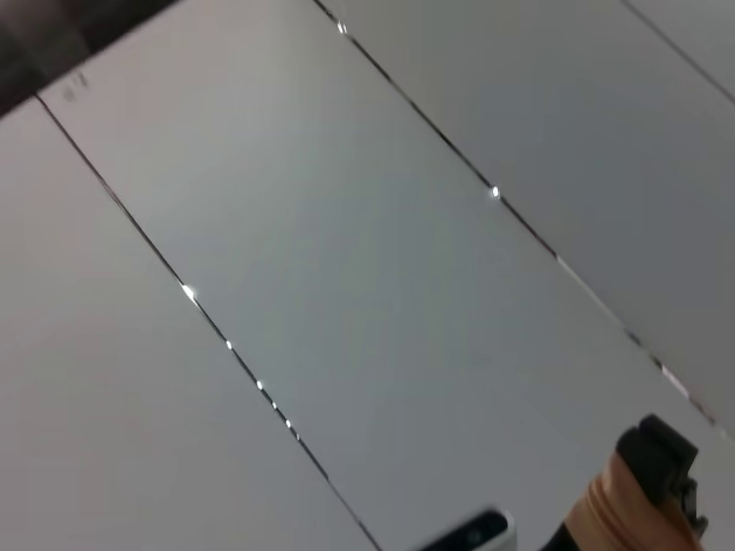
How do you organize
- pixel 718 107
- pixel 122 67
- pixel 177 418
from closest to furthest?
pixel 718 107 → pixel 177 418 → pixel 122 67

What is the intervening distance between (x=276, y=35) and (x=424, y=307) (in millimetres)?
449

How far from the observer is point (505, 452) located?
836 millimetres

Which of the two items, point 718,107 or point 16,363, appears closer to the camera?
point 718,107

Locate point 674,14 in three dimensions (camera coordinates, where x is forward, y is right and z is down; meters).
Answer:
(0.792, 0.342, -0.291)

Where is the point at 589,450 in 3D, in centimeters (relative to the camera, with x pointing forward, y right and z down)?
(83.6, 26.2, 20.6)

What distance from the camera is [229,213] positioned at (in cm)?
93.4

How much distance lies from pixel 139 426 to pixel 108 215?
0.921 ft

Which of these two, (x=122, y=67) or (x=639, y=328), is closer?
(x=639, y=328)

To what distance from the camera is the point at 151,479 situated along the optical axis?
2.735ft

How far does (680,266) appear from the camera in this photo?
0.809 meters

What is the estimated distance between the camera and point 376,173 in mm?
946

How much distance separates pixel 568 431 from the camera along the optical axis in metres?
0.843

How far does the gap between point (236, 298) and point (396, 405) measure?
24.3 cm

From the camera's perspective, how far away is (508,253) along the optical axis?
90.9 centimetres

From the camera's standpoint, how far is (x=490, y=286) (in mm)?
897

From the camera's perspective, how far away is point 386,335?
2.887ft

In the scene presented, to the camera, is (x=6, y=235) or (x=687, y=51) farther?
(x=6, y=235)

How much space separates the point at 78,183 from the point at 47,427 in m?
0.317

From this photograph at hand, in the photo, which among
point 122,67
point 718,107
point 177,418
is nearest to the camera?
point 718,107

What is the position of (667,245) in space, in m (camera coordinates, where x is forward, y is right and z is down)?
(0.813, 0.343, -0.034)

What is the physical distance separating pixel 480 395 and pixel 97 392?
464 mm

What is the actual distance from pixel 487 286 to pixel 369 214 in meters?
0.180
